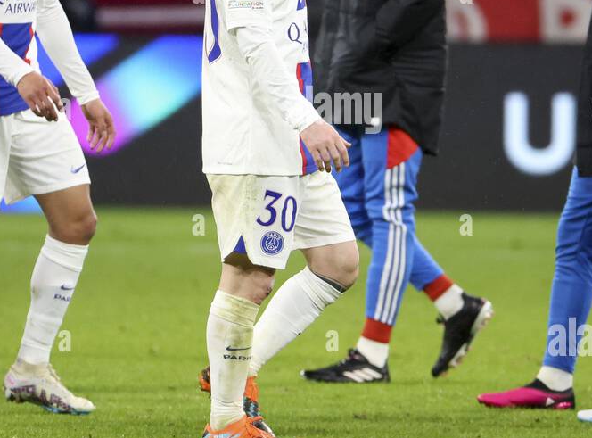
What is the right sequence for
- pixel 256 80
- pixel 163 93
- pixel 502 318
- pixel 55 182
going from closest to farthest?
1. pixel 256 80
2. pixel 55 182
3. pixel 502 318
4. pixel 163 93

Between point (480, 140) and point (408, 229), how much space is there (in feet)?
20.9

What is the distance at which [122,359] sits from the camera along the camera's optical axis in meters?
8.45

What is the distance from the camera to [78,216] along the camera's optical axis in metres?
7.12

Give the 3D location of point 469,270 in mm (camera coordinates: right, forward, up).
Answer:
(1098, 11781, -327)

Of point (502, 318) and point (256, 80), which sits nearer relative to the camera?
point (256, 80)

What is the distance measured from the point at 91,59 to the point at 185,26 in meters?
1.49

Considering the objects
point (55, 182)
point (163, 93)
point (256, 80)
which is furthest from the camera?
point (163, 93)

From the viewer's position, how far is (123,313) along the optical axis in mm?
9881

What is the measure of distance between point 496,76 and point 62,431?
820 centimetres

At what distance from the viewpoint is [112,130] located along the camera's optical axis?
23.6ft

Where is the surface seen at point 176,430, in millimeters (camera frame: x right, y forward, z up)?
(-423, 6662, -751)

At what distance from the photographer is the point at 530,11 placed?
52.4ft

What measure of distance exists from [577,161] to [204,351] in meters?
2.38

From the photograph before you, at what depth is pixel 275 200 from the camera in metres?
6.09

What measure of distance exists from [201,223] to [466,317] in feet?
16.2

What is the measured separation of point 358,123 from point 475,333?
105cm

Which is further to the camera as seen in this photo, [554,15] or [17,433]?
[554,15]

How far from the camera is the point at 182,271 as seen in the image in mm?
11622

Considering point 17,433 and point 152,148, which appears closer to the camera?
point 17,433

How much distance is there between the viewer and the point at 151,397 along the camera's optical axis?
24.4ft

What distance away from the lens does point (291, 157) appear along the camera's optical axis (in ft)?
20.0

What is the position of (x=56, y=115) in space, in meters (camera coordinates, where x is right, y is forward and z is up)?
(-0.82, 6.36, 0.35)
